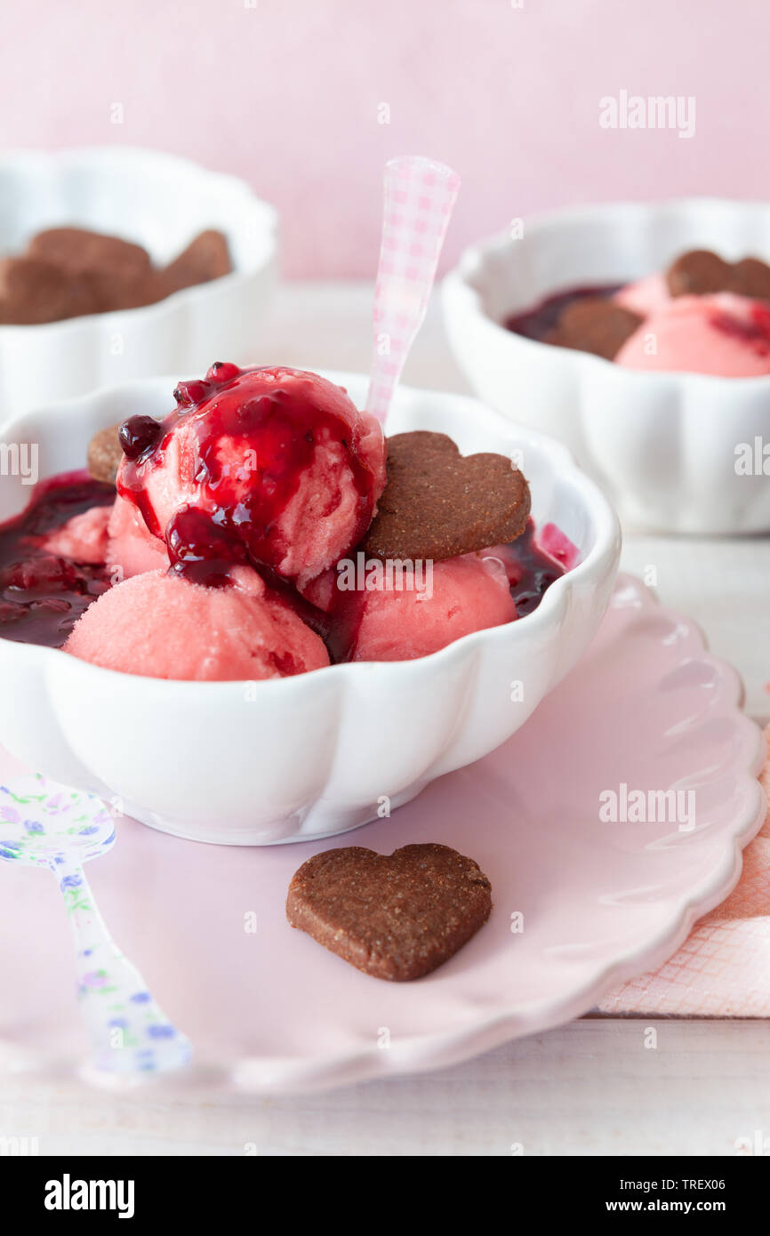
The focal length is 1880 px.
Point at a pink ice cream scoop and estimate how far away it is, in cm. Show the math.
Pixel: (256, 469)
Opposite edges: (120, 468), (385, 475)
Size in the image = sqrt((385 - 120)^2 + (475 - 468)^2) = 265 px
Physical size: about 5.6 cm
Distance from the camera = focal length * physical size / size in the image = 1880 * 5.6 / 265 = 39.7 cm
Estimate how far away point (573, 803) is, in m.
0.414
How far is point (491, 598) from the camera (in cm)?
40.9
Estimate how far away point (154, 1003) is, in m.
0.350
